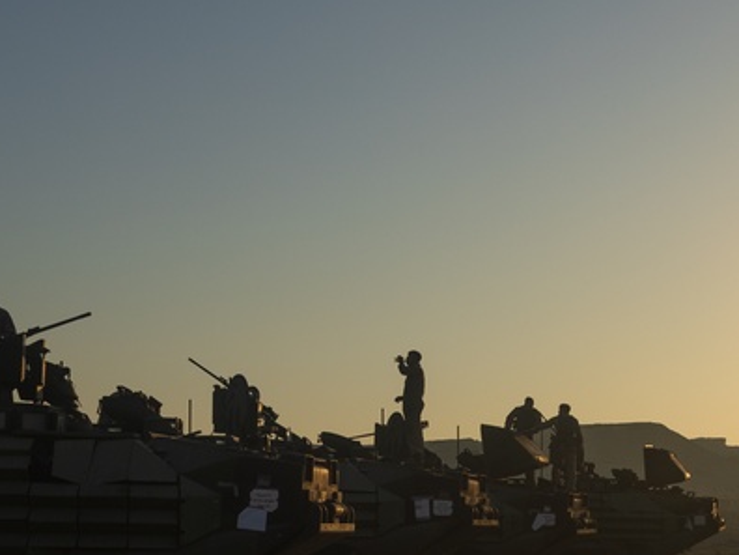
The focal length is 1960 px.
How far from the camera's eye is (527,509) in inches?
1293

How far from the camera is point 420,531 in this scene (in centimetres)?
2764

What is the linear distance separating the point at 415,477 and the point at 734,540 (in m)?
40.3

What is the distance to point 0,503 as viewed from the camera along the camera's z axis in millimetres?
18958

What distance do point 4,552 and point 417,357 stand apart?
15.2m

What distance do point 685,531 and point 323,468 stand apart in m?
18.6

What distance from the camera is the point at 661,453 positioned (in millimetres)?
40231

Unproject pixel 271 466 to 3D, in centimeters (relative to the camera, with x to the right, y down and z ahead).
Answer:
(-97, 187, 1950)

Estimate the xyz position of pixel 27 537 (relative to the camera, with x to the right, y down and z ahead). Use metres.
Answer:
(-3.27, 2.48, 18.86)

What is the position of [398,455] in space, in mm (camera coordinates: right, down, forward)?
(463, 2827, 31262)

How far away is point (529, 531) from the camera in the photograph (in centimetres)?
3263

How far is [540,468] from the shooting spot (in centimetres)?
3580

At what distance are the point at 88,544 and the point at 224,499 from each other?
1360mm

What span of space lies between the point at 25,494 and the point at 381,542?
8.77 m

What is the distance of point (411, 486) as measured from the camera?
2785cm

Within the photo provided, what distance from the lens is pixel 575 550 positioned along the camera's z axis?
3699cm

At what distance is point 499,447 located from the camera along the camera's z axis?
3509 centimetres
